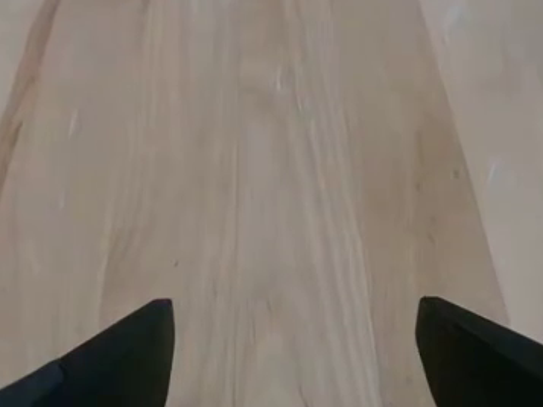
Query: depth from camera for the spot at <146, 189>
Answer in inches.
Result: 7.4 inches
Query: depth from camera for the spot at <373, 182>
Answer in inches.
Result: 7.7 inches
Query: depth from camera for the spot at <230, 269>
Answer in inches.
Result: 6.8 inches
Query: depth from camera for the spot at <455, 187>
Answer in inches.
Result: 7.8 inches
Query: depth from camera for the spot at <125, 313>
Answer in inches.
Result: 6.3 inches
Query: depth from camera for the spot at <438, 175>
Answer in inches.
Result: 7.9 inches
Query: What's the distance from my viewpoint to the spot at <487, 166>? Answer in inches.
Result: 8.0 inches
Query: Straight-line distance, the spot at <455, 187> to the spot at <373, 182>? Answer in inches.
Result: 1.3 inches
